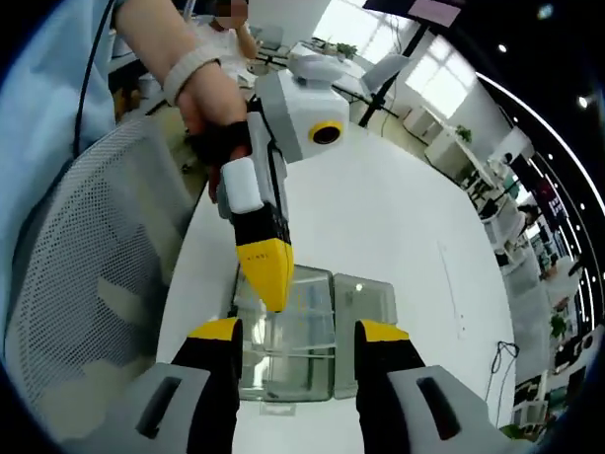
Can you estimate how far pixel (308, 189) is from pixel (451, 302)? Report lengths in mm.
427 mm
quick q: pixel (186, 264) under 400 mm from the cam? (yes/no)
yes
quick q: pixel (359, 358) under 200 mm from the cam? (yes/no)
yes
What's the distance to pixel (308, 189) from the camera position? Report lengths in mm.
393 mm
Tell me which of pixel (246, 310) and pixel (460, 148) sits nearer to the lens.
pixel (246, 310)
